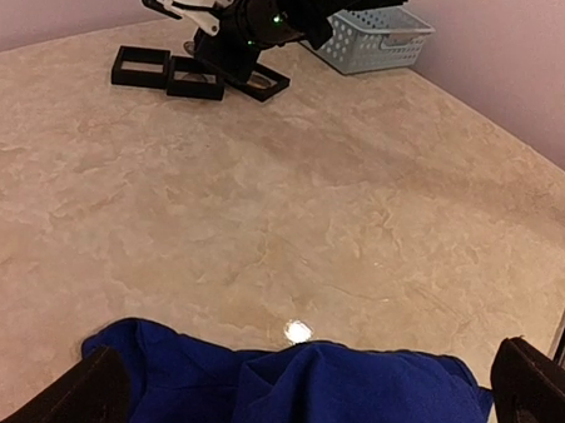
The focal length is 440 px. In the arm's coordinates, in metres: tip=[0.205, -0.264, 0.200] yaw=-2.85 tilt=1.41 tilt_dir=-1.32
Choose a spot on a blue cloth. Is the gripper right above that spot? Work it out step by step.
Blue cloth: pixel (320, 396)
Where the gripper would land: below the image
Gap right in the image ~ 0.035 m
Gap up in the image ~ 0.036 m
Image right, in the arm's axes = (cos(yaw), sin(yaw)) = (cos(-2.85), sin(-2.85)) = (-0.958, -0.287)
Image up, in the arm's axes = (-sin(yaw), cos(yaw)) = (0.287, -0.958)
Move = gap right * image right + gap up * image up = 0.035 * (-0.958, -0.287) + 0.036 * (0.287, -0.958) = (-0.023, -0.045) m
Goal = tip + move = (0.205, -0.264) + (-0.023, -0.045) = (0.182, -0.309) m
Distance to move = sqrt((-0.023)**2 + (-0.045)**2) = 0.051 m
Lined up (within 0.02 m)? 0.051 >= 0.02, so no
